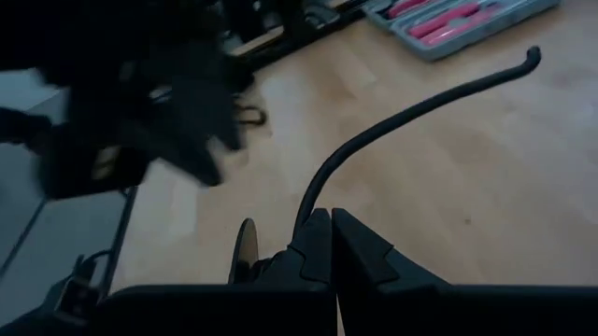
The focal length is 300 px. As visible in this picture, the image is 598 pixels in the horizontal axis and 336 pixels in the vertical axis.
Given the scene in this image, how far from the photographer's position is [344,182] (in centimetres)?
34.2

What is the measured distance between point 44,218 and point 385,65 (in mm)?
2789

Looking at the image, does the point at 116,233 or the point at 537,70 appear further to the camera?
the point at 116,233

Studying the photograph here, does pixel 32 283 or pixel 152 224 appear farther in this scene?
pixel 32 283

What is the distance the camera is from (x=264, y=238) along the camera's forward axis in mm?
332

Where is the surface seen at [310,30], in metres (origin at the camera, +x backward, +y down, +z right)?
(-0.615, -0.283, 0.018)

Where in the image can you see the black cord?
(392, 126)

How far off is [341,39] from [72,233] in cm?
221.1

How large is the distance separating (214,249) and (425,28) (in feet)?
1.42

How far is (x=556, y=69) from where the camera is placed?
33.4 cm

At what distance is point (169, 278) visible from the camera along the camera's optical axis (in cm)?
34.4

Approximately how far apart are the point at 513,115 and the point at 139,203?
0.51 meters

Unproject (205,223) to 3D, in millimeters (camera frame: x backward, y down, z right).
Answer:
(-385, 68, -123)

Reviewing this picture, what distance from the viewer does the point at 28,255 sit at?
2001mm

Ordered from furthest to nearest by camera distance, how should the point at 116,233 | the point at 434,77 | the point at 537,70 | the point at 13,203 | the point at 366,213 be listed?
the point at 13,203 > the point at 116,233 > the point at 434,77 > the point at 537,70 > the point at 366,213

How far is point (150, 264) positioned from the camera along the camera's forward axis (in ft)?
1.22

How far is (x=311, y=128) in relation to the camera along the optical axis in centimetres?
43.4

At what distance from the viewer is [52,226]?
214.3 cm
